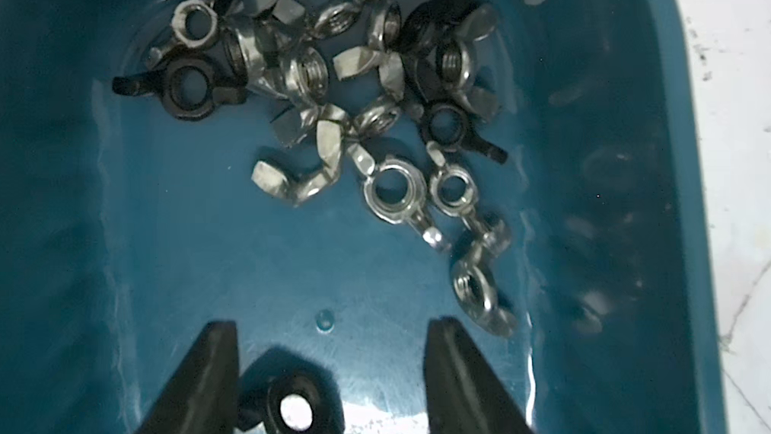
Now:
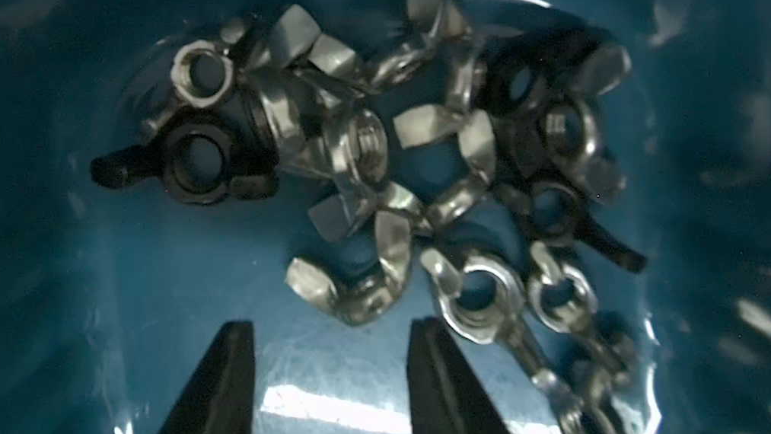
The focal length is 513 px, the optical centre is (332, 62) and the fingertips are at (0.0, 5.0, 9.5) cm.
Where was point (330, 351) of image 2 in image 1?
[283, 232]
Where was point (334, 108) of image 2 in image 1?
[288, 43]
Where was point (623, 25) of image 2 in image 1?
out of view
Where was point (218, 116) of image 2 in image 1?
[204, 55]
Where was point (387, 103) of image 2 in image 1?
[328, 46]
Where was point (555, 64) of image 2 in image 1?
[446, 18]
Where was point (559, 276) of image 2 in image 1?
[451, 174]
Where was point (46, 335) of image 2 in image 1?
[71, 212]
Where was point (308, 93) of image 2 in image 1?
[271, 36]
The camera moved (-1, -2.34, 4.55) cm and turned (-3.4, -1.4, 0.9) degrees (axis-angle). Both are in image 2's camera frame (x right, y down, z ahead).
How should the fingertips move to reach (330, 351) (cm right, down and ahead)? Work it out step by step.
Same point in image 1: (283, 232)
Lens distortion: small
With the camera's turn undone = (283, 232) rotated by (3.4, 1.4, -0.9) degrees = (299, 199)
Shift in y = 199 - 351 = -152 px
Pixels from centre = 199 - 62 = 137 px
Depth = (focal length · move down - pixels from centre · move ahead) / shift = (513 · (-2.34) - 137 · 4.55) / (-152) = (-1200.42 - 623.35) / (-152) = -1823.77 / (-152) = 12.0 cm
Right of the camera ≈ -0.1 cm
Down from the camera ≈ 6.3 cm
Offset = (right, down, depth) - fingertips = (-0.1, 6.3, 12.0) - (0.0, 5.0, 9.5) = (-0.1, 1.3, 2.5) cm
If I closed now, would that point be between the fingertips? no
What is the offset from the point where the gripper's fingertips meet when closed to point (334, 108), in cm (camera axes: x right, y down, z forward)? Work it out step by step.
Same point in image 1: (288, 43)
Lens distortion: small
With the camera's turn undone = (288, 43) rotated by (3.4, 1.4, -0.9) degrees = (300, 13)
Shift in y = 13 - 108 = -95 px
Pixels from centre = 13 - 62 = -49 px
Depth = (focal length · move down - pixels from centre · move ahead) / shift = (513 · (-2.34) - (-49) · 4.55) / (-95) = (-1200.42 - (-222.95)) / (-95) = -977.47 / (-95) = 10.3 cm
Right of the camera = (x - centre x) · depth / focal length = (334 - 332) · 10.3 / 513 = 0.0 cm
Down from the camera = (y - centre y) · depth / focal length = (108 - 62) · 10.3 / 513 = 0.9 cm
Offset = (right, down, depth) - fingertips = (0.0, 0.9, 10.3) - (0.0, 5.0, 9.5) = (0.0, -4.1, 0.8) cm
If I closed now, would that point be between the fingertips? no
